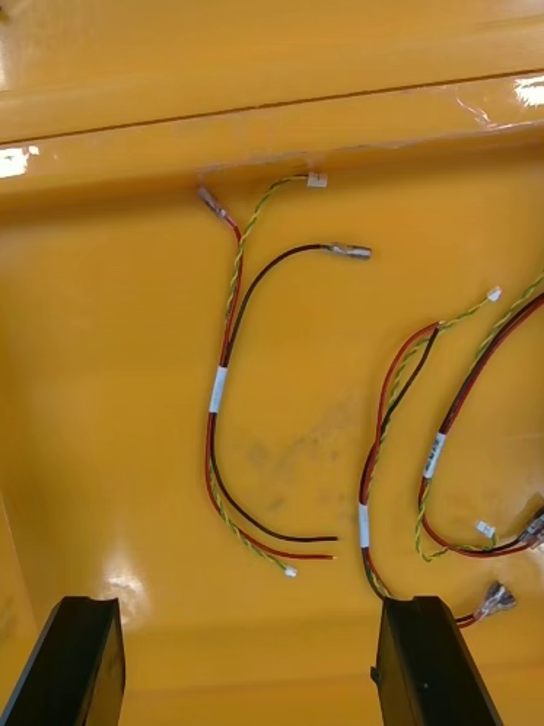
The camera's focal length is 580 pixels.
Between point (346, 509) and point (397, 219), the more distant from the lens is point (346, 509).
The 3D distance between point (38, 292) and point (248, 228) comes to 10.0 cm.
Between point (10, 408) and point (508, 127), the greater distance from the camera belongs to point (10, 408).
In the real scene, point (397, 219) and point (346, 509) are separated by 14.2 cm, point to point.
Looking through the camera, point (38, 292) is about 25.7 cm away.
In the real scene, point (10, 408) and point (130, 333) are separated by 7.2 cm, point to point.
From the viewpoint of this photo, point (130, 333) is 26.3 cm away.
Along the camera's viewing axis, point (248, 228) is 24.8 cm out.
